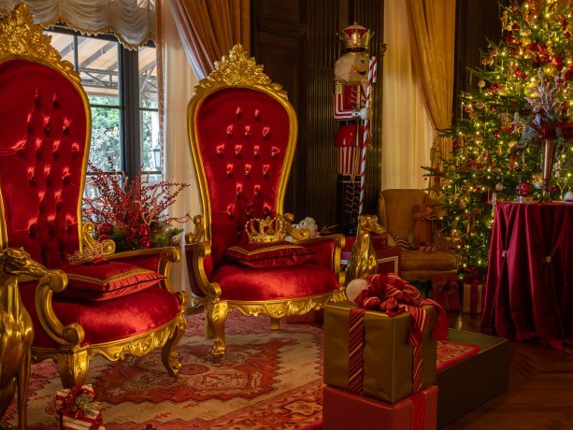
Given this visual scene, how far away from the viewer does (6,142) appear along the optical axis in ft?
7.83

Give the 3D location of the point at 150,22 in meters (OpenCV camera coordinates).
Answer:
(-0.88, -1.25, 4.03)

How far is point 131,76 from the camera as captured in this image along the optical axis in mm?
4204

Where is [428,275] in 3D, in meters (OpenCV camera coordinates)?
(1.09, 0.46, 4.83)

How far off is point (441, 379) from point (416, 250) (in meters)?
2.66

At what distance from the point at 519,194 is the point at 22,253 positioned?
11.4ft

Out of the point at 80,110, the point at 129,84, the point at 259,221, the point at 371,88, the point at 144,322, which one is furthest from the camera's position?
the point at 371,88

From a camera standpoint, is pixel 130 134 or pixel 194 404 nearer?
pixel 194 404

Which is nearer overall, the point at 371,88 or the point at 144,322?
the point at 144,322

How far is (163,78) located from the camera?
4.15 meters

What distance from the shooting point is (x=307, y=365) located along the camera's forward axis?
2.91 metres

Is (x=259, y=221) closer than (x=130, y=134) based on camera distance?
Yes

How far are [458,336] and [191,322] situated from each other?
5.01 ft

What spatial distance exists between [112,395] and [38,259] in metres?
0.63

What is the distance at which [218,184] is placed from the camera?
327 cm

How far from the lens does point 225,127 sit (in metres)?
3.31

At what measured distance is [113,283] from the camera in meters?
2.21

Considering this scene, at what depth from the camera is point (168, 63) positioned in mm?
4187

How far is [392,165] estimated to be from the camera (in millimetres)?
6368

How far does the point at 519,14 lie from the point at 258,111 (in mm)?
3048

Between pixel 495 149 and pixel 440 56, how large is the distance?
2002mm

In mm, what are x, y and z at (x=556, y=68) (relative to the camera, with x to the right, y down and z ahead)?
(2015, -1092, 4781)

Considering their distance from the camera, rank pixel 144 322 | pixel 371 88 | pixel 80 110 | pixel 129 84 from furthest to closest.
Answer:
pixel 371 88 > pixel 129 84 > pixel 80 110 > pixel 144 322
